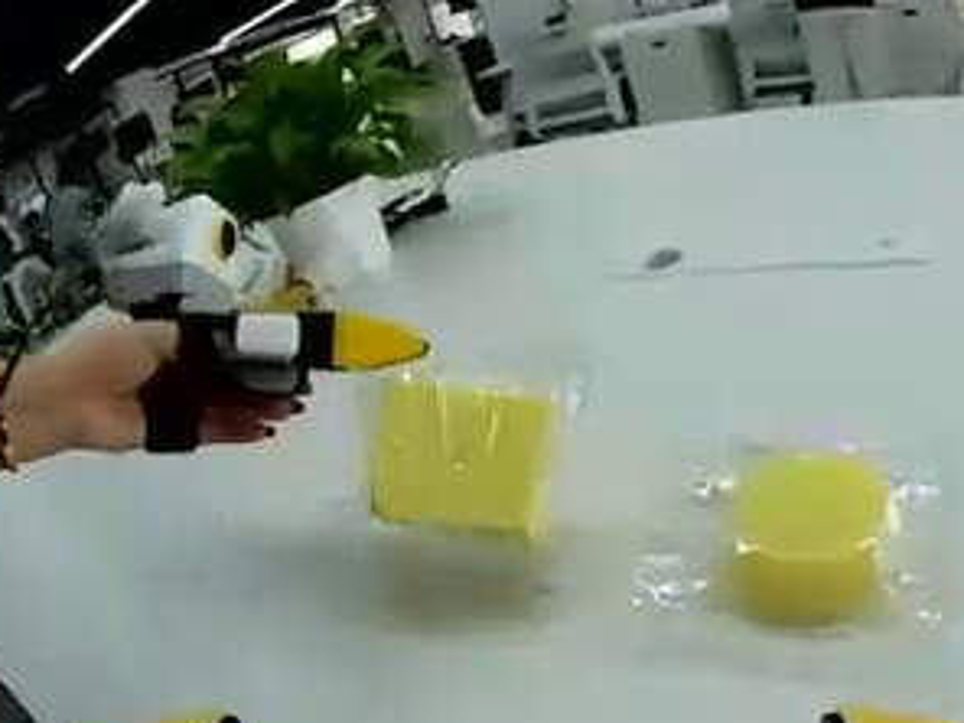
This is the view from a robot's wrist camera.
Query: Taking depth into account, what's the distance between the potted plant @ x=297, y=141 and the round block @ x=815, y=535? Report lengths in millimetres. Just the number.
Result: 681
Query: Is the square block @ x=464, y=454 small enough across to fit a 170 millimetres opening?
Result: Yes.
Query: Where along the depth axis is the square block @ x=464, y=454, counting from the camera? Report lengths in millimetres. Just the number.
Result: 354
